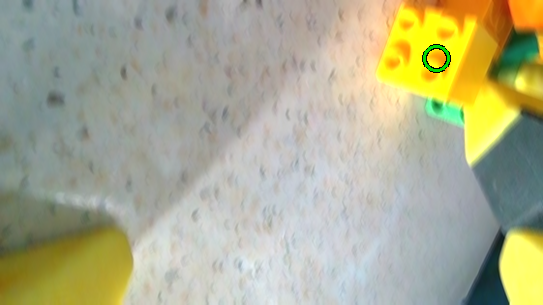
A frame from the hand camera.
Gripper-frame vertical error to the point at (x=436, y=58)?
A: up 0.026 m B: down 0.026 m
A
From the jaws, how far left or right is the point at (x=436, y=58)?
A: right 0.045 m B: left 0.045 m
A
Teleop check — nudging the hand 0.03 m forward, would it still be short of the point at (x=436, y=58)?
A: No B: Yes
B
